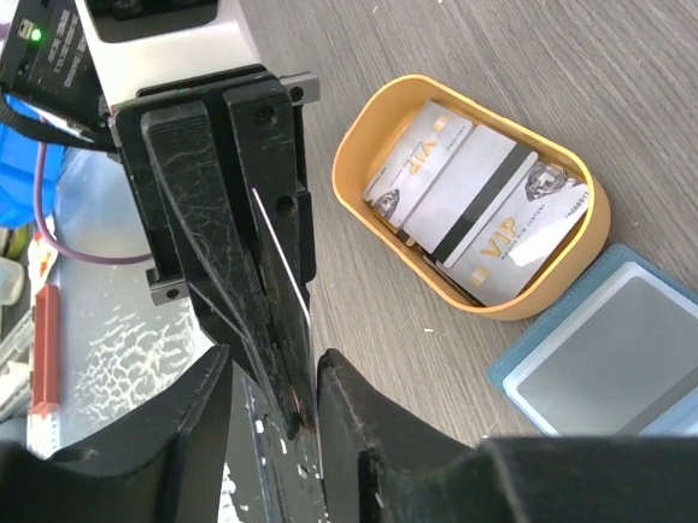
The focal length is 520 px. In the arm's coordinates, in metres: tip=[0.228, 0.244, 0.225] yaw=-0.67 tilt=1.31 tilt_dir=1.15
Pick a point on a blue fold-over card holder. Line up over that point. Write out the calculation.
Blue fold-over card holder: at (634, 364)
Where the gripper would land: (525, 415)
Gap right in the image ≈ 0.057 m
Gap up in the image ≈ 0.020 m
Image right, in the arm's axes = (cos(yaw), sin(yaw)) = (cos(-0.67), sin(-0.67)) = (0.784, -0.621)
Image up, in the arm's axes = (-sin(yaw), cos(yaw)) = (0.621, 0.784)
Move = gap right · image right + gap up · image up = 0.057 · (0.784, -0.621) + 0.020 · (0.621, 0.784) = (0.057, -0.020) m
Target = tip + move = (0.228, 0.244) + (0.057, -0.020) = (0.285, 0.224) m
Length of the move = √(0.057² + (-0.020)²) = 0.060 m
Already lined up (within 0.02 m)? 0.060 ≥ 0.02, so no
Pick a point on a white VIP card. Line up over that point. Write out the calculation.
White VIP card: at (439, 129)
Where the gripper would land: (525, 415)
Gap right in the image ≈ -0.025 m
Gap up in the image ≈ 0.199 m
Image right, in the arm's axes = (cos(yaw), sin(yaw)) = (cos(-0.67), sin(-0.67)) = (0.784, -0.621)
Image up, in the arm's axes = (-sin(yaw), cos(yaw)) = (0.621, 0.784)
Move = gap right · image right + gap up · image up = -0.025 · (0.784, -0.621) + 0.199 · (0.621, 0.784) = (0.104, 0.172) m
Target = tip + move = (0.228, 0.244) + (0.104, 0.172) = (0.332, 0.416) m
Length of the move = √(0.104² + 0.172²) = 0.201 m
Already lined up (within 0.02 m)? 0.201 ≥ 0.02, so no
